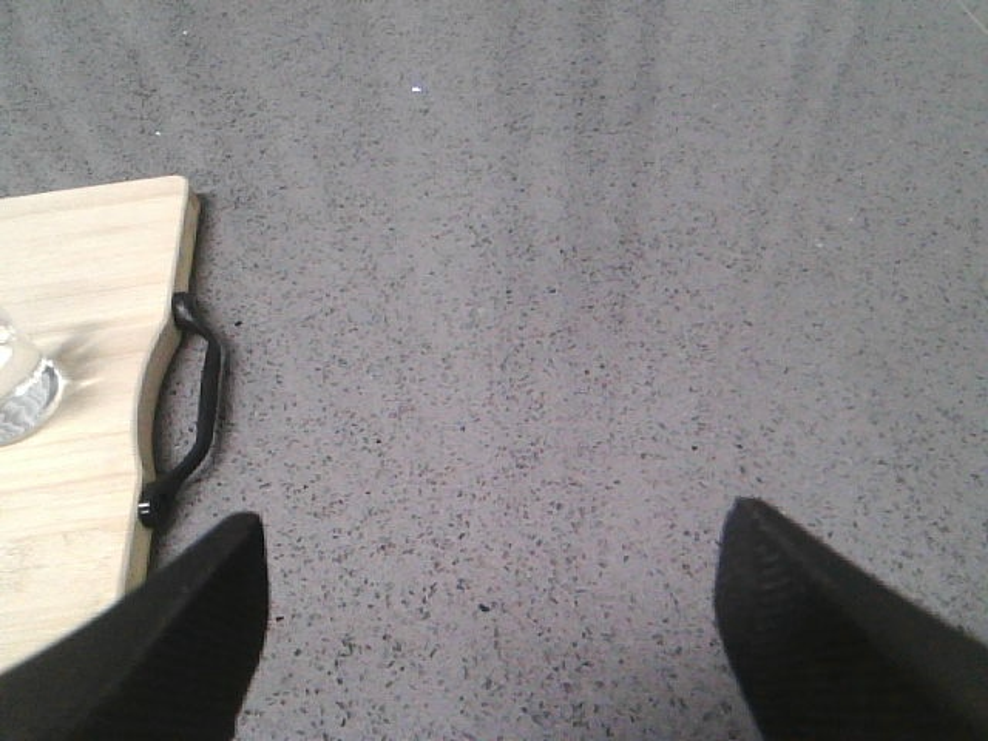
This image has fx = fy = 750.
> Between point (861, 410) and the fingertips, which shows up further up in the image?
point (861, 410)
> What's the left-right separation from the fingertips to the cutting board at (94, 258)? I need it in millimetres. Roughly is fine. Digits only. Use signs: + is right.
-189
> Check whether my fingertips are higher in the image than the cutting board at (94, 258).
no
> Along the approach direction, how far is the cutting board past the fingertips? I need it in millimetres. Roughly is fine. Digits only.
258
